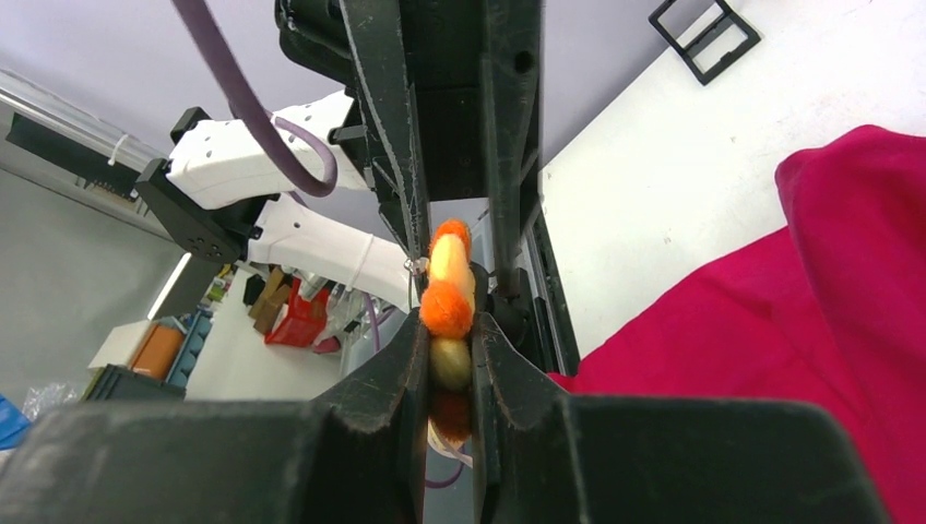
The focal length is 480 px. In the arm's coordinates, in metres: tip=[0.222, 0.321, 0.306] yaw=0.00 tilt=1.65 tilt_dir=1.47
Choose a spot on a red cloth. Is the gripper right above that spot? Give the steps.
Red cloth: pixel (792, 322)
Going straight down, the gripper lands at: (840, 521)
Error right in the picture ≈ 0.040 m, ignoring height (the point only appears left of the landing spot because of the viewpoint)
Error up in the picture ≈ 0.120 m
Picture right, in the arm's axes = (cos(yaw), sin(yaw)) = (cos(0.00), sin(0.00)) = (1.000, 0.000)
Picture up, in the arm's axes = (-sin(yaw), cos(yaw)) = (0.000, 1.000)
Move = error right × picture right + error up × picture up = 0.040 × (1.000, 0.000) + 0.120 × (0.000, 1.000) = (0.040, 0.120) m
Goal = tip + move = (0.222, 0.321) + (0.040, 0.120) = (0.262, 0.441) m
Length of the move = √(0.040² + 0.120²) = 0.126 m
Lined up (within 0.02 m)? 0.126 ≥ 0.02, so no
